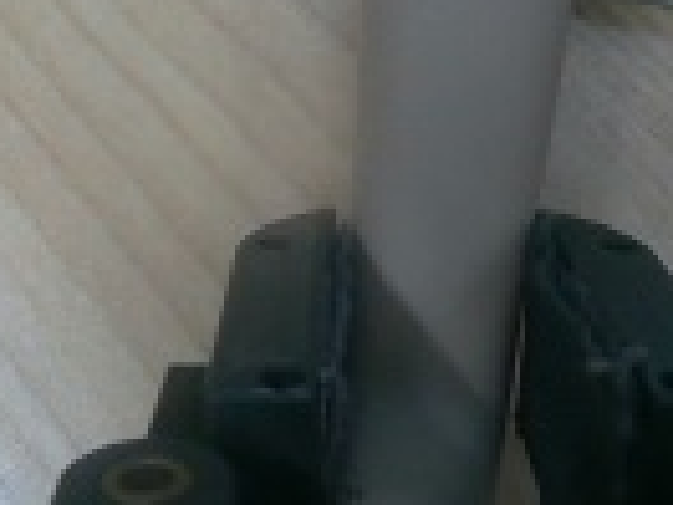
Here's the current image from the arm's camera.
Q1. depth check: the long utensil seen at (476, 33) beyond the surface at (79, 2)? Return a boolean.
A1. false

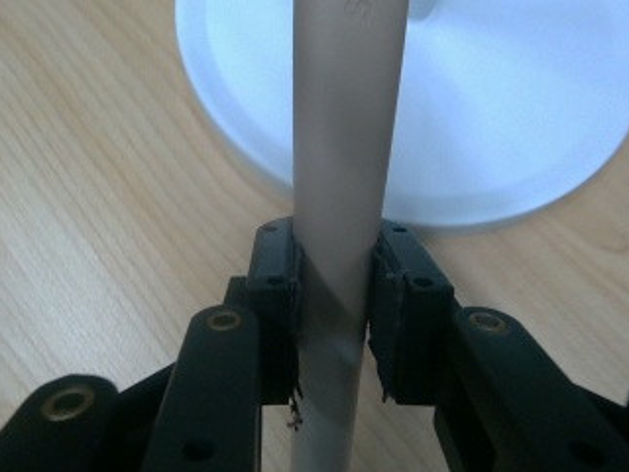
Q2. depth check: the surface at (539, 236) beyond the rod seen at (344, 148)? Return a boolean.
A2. true

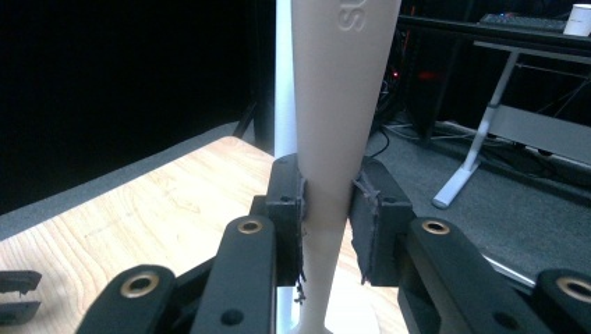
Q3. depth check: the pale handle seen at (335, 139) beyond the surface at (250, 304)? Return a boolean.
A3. true

